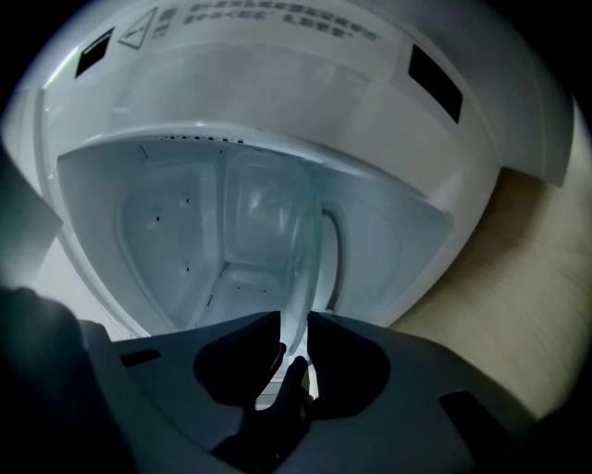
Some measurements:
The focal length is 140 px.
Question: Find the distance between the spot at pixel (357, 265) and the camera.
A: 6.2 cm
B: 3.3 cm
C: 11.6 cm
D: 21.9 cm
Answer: C

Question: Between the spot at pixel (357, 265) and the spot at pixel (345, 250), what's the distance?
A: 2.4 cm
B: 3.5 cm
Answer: A

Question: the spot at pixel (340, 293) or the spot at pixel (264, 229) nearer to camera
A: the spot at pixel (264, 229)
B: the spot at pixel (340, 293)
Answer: B

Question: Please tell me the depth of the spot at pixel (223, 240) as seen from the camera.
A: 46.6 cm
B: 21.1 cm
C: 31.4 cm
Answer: C

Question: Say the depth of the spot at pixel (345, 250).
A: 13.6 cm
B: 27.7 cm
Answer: A

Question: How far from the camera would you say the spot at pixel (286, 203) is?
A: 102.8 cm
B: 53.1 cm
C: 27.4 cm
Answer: C

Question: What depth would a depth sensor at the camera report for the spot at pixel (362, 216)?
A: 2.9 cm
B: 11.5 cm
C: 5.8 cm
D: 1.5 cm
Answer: B

